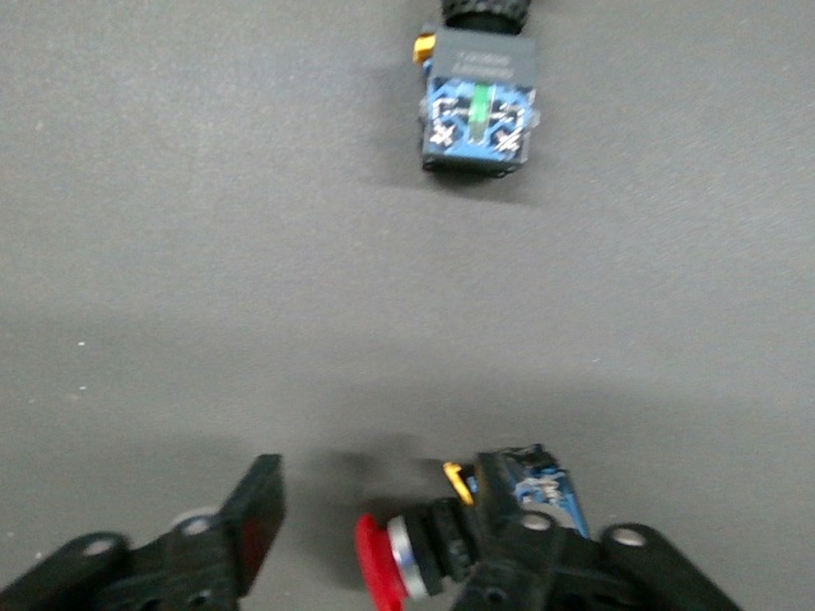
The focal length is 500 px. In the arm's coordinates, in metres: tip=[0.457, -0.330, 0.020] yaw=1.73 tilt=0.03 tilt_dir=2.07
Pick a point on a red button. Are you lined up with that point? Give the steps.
Red button: pixel (380, 577)
Where the gripper would land: (383, 463)
Gap right in the image ≈ -0.001 m
Gap up in the image ≈ -0.027 m
Image right, in the arm's axes = (cos(yaw), sin(yaw)) = (cos(1.73), sin(1.73)) = (-0.159, 0.987)
Image up, in the arm's axes = (-sin(yaw), cos(yaw)) = (-0.987, -0.159)
Move = gap right · image right + gap up · image up = -0.001 · (-0.159, 0.987) + (-0.027) · (-0.987, -0.159) = (0.027, 0.003) m
New position = tip + move = (0.457, -0.330) + (0.027, 0.003) = (0.484, -0.327) m
Distance to move = √(0.027² + 0.003²) = 0.027 m
Lined up (within 0.02 m)? 0.027 ≥ 0.02, so no
